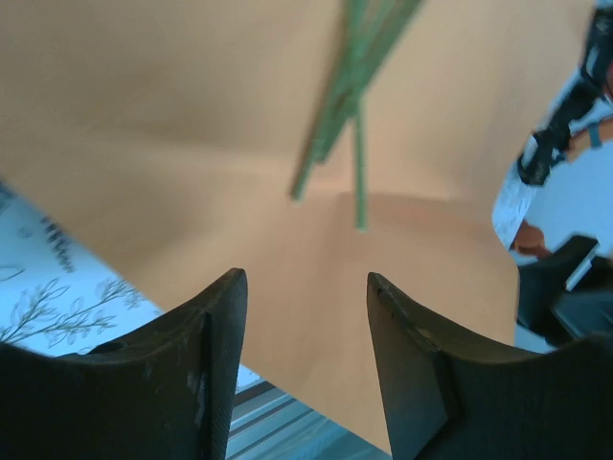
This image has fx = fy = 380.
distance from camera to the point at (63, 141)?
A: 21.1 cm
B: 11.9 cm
B
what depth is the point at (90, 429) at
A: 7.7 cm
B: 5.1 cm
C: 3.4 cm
B
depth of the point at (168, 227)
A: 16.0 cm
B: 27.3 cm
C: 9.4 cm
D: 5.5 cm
A
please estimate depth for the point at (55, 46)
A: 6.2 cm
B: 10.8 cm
B
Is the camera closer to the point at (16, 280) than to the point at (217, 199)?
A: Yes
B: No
A
